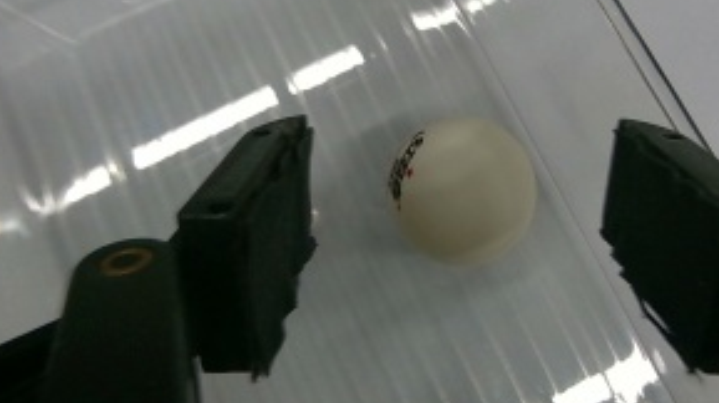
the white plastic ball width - 4.2 cm
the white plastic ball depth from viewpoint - 15.3 cm
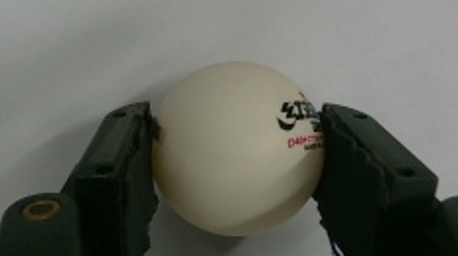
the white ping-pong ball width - 3.2 cm
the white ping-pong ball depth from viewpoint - 7.3 cm
